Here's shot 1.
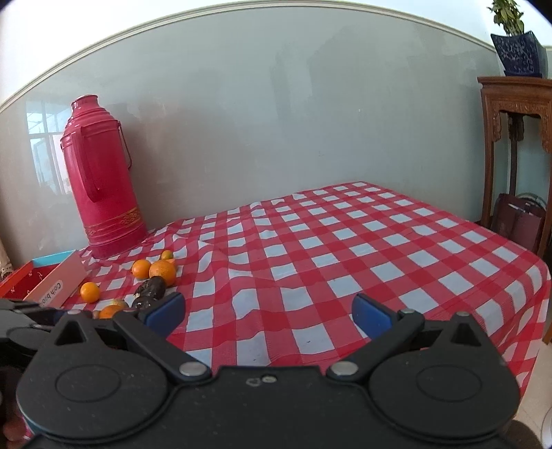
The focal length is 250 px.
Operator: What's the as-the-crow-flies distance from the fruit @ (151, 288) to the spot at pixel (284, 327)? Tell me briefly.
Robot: 174 mm or so.
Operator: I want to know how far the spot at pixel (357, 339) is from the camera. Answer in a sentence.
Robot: The camera is 200 mm from the spot at pixel (357, 339).
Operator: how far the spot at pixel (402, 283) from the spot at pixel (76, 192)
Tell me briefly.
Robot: Best guess: 622 mm.
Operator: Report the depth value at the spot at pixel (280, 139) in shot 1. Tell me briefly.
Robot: Maybe 631 mm.
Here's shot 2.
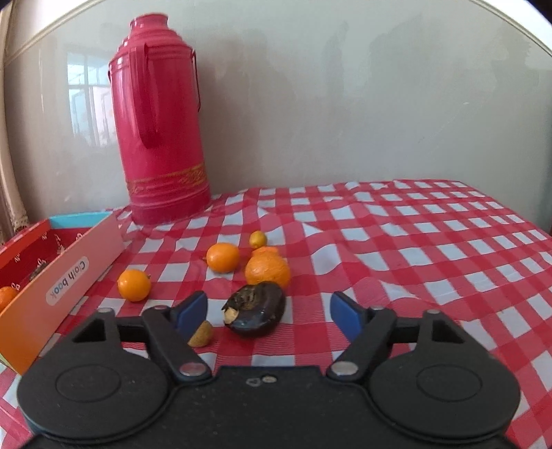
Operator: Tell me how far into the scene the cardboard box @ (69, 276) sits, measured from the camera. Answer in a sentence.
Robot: That's 211 mm.
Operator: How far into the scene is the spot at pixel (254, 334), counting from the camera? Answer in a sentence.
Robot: I'd estimate 179 mm.
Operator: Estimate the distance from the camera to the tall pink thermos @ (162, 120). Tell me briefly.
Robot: Approximately 331 mm.
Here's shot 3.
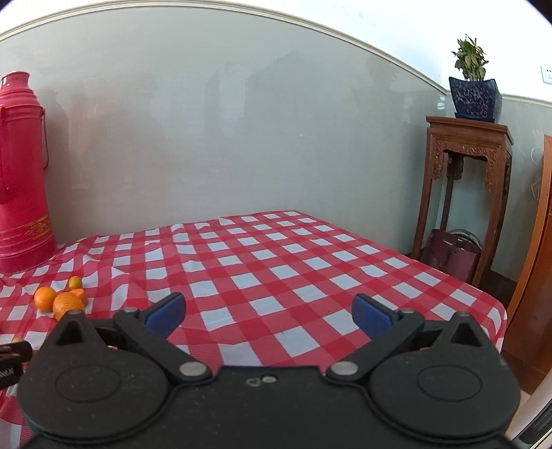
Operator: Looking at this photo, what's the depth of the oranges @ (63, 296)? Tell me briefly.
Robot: Close to 202 mm.
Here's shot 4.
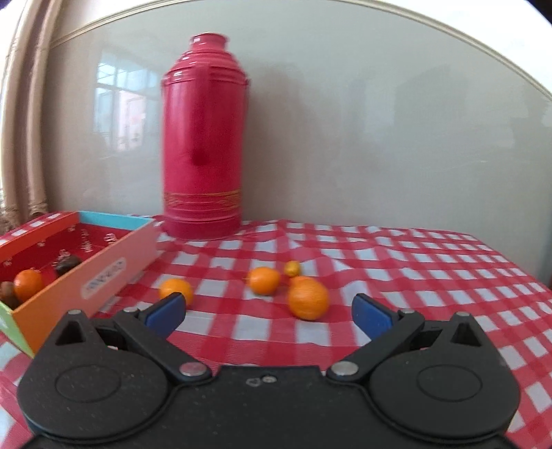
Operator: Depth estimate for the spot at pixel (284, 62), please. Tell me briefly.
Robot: Roughly 459 mm from the viewpoint.
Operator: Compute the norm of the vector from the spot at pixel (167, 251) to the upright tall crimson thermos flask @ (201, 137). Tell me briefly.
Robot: Around 181 mm, point to point.
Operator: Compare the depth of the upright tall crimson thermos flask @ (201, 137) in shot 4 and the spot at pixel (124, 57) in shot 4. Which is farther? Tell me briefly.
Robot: Farther: the spot at pixel (124, 57) in shot 4
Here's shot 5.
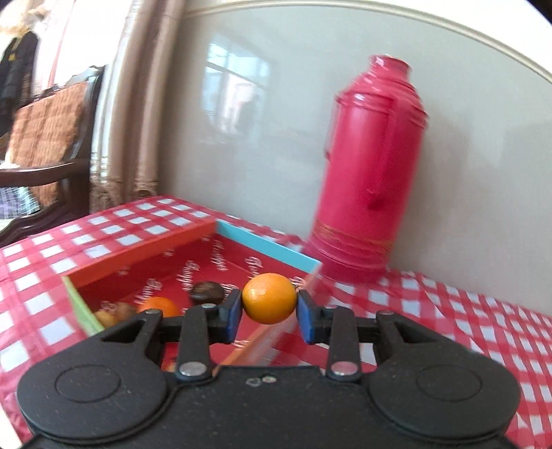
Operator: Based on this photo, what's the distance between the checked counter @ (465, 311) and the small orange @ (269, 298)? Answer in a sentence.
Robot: That's roughly 435 mm.
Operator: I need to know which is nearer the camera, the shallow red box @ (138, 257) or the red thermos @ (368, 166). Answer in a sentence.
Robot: The shallow red box sits closer.
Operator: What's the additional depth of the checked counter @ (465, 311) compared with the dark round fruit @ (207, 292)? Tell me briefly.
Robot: Just about 78 mm.
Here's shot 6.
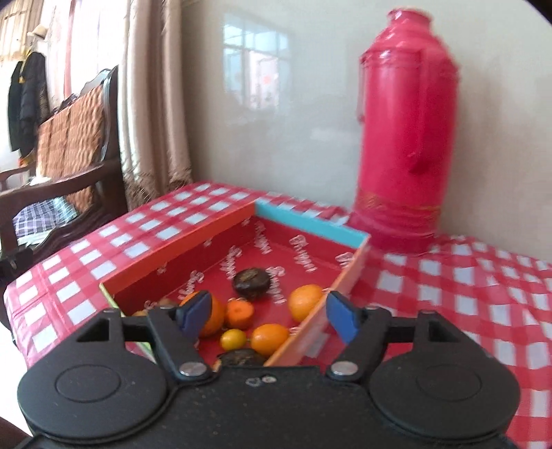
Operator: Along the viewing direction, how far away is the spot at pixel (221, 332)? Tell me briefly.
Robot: About 233 mm.
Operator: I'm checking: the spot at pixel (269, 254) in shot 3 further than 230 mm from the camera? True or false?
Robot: True
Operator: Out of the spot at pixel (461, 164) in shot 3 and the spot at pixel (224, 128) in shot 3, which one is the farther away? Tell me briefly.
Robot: Looks like the spot at pixel (461, 164) in shot 3.
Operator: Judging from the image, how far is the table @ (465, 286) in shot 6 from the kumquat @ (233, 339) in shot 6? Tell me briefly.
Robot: Approximately 311 mm.
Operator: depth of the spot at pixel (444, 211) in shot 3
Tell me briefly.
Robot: About 989 mm.
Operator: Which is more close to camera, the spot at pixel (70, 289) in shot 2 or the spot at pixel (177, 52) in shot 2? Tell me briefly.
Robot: The spot at pixel (70, 289) in shot 2, it seems.
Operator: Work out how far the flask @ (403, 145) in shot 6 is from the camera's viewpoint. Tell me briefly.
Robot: 283 mm, roughly.
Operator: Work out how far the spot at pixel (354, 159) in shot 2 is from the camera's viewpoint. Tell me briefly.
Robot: Depth: 512 mm.
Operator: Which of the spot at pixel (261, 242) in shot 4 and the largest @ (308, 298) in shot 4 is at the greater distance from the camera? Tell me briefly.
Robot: the spot at pixel (261, 242) in shot 4
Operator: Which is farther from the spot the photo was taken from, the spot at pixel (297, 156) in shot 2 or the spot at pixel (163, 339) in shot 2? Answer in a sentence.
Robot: I think the spot at pixel (297, 156) in shot 2.
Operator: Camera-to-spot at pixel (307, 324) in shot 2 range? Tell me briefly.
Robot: Close to 195 mm.
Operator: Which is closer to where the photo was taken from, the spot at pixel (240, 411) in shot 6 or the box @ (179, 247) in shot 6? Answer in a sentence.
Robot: The spot at pixel (240, 411) in shot 6 is closer.
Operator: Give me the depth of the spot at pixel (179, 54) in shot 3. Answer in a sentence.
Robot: I'd say 451 mm.
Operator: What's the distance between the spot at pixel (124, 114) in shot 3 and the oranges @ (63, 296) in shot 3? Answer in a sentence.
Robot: They're about 415 mm apart.
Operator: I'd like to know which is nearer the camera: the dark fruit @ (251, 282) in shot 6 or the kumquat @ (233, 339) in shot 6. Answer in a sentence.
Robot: The kumquat is in front.
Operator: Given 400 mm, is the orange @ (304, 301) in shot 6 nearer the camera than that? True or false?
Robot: True
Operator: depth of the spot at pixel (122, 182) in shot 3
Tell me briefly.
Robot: 486 mm, roughly.
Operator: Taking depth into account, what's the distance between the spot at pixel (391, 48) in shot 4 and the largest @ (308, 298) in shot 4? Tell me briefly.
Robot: Looks like 582 mm.
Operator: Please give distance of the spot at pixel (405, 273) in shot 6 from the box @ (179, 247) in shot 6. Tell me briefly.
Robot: Straight line: 291 mm.
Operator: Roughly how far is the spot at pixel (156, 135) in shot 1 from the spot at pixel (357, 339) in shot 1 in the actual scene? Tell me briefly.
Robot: Close to 622 mm.
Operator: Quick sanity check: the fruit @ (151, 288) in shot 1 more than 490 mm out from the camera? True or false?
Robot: False
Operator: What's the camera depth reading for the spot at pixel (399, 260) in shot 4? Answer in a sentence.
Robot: The spot at pixel (399, 260) in shot 4 sits about 383 mm away.
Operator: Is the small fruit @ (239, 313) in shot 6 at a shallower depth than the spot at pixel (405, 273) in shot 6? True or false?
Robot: True
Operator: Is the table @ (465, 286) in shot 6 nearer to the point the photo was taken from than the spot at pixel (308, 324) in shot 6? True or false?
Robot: False
